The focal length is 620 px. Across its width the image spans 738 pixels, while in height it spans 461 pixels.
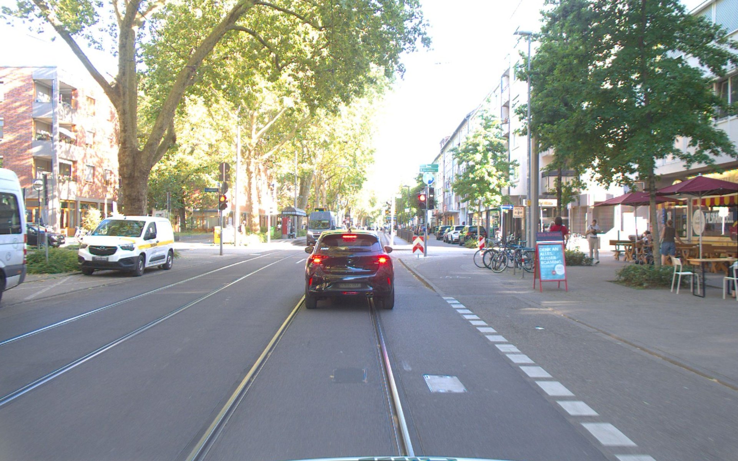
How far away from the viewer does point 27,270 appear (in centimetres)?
1234

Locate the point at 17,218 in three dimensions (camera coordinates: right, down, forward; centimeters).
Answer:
(-701, -15, 1214)

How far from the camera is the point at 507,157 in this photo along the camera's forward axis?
54.4 metres

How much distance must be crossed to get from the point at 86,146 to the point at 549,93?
50.4 m

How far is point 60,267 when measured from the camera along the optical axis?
62.7 feet

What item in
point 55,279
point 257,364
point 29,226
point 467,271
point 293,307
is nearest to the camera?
point 257,364

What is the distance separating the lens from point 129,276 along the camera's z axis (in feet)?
63.2

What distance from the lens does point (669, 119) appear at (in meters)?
15.3

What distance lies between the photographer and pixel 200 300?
12.9 m

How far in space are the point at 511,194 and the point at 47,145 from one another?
39.1 metres

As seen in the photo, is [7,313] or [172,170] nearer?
[7,313]

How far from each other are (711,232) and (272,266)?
18413 millimetres

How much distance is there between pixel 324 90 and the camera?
26863 millimetres

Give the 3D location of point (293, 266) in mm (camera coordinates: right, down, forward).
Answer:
(-3154, 1451, 23822)

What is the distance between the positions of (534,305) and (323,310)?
4249 millimetres

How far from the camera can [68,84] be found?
5279 cm

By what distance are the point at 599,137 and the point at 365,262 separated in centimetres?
913

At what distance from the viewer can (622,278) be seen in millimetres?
16945

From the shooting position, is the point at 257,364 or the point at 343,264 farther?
the point at 343,264

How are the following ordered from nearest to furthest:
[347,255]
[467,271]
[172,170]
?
[347,255] → [467,271] → [172,170]

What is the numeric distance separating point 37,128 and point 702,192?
4991 centimetres

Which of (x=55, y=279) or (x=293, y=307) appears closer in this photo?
(x=293, y=307)

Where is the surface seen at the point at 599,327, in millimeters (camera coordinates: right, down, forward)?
(3584, 1540, 9936)
